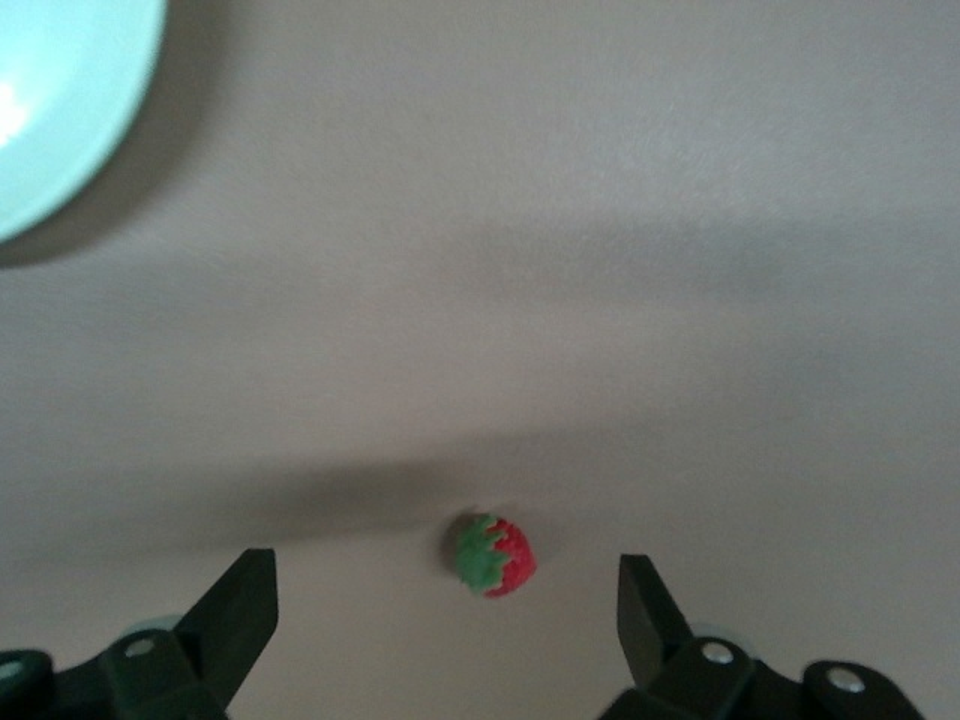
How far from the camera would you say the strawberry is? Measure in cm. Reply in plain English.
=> The strawberry sits 23.3 cm from the camera.
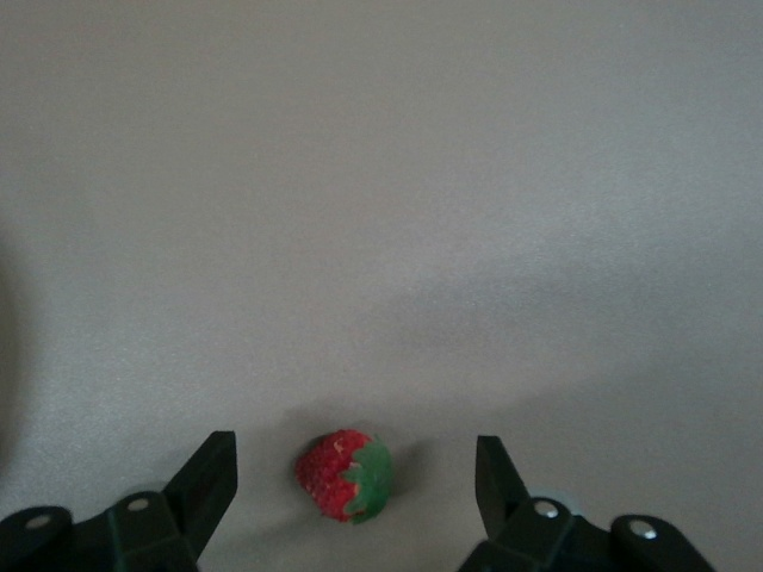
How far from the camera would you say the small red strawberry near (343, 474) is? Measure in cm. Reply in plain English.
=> The small red strawberry near (343, 474) sits 16.5 cm from the camera.
